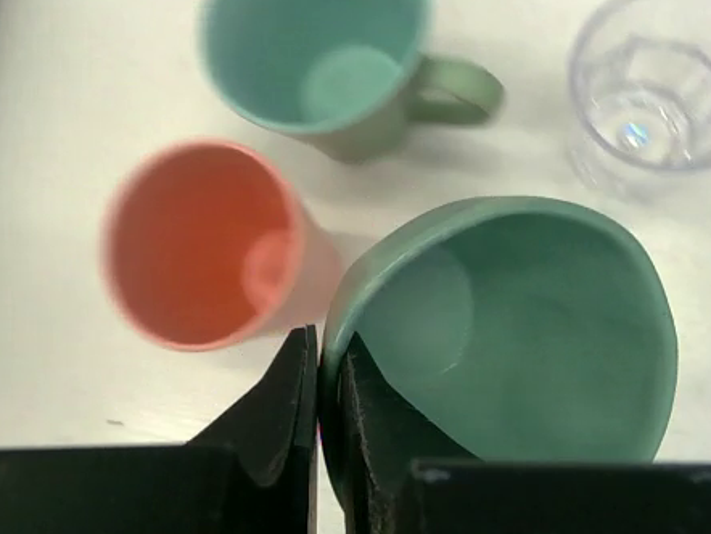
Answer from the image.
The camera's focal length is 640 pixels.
Q: Taking depth into account, what's the distance between point (8, 282) and point (599, 161) (cm)? No need to be exact.
A: 38 centimeters
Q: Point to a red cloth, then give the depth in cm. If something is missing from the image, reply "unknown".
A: unknown
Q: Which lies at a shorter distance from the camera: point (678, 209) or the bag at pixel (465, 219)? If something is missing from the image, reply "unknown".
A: unknown
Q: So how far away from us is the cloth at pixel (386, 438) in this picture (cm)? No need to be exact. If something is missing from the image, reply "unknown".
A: unknown
